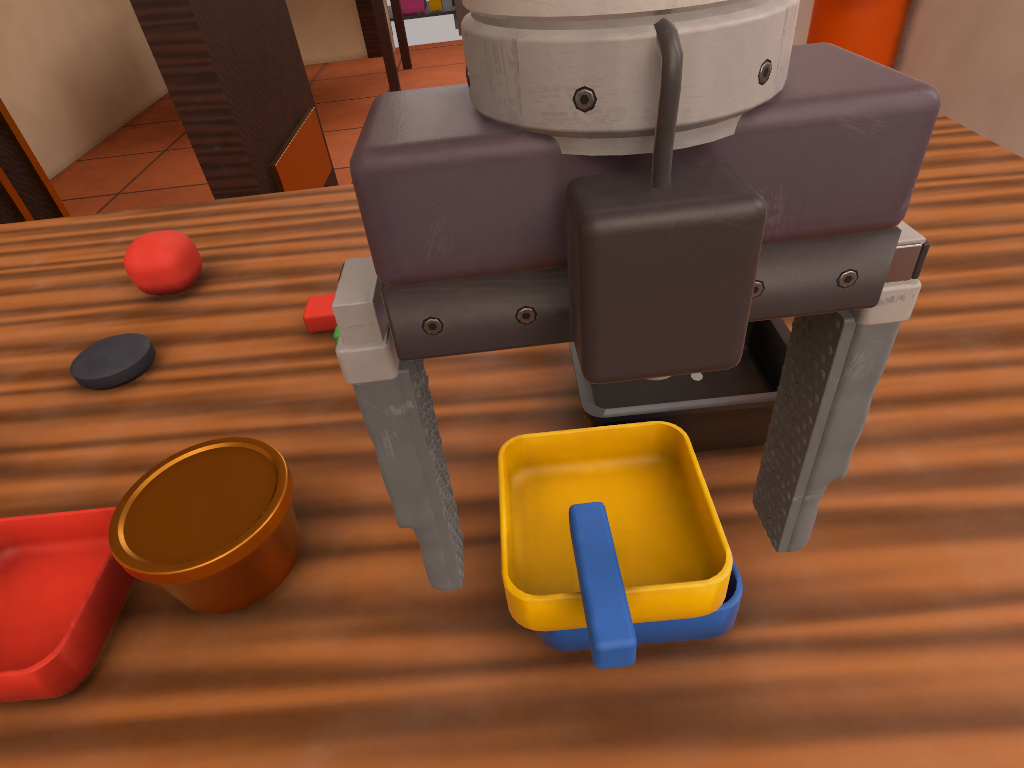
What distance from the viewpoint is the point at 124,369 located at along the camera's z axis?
1.621 feet

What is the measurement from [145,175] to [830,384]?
12.854 ft

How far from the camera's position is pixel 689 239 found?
104mm

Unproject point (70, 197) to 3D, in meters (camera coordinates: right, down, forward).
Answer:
(-2.257, -0.953, 3.176)

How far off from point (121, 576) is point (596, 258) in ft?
1.15

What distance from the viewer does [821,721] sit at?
0.26 metres

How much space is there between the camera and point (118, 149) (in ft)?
12.24

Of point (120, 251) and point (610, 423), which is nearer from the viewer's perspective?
point (610, 423)

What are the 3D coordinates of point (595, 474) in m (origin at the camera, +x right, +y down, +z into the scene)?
(0.045, 0.049, 0.338)

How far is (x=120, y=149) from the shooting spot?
372.6cm

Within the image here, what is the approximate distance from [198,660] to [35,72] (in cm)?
435.0

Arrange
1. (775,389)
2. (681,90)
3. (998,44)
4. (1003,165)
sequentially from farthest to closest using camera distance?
(998,44)
(1003,165)
(775,389)
(681,90)

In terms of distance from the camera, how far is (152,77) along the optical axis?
454.0 cm

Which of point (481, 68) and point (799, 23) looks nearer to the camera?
point (481, 68)

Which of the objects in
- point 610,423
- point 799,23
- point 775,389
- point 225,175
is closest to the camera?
point 610,423

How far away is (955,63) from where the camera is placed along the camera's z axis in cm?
181.4

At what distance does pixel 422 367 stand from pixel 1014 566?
1.048 ft

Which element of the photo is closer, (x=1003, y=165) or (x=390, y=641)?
(x=390, y=641)

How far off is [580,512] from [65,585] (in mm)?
303

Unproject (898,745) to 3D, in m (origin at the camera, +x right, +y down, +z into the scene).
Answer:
(0.158, 0.148, 0.255)

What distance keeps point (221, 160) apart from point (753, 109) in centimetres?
164.4

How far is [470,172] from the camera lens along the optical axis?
0.379ft

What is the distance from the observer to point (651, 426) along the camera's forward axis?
0.33 meters
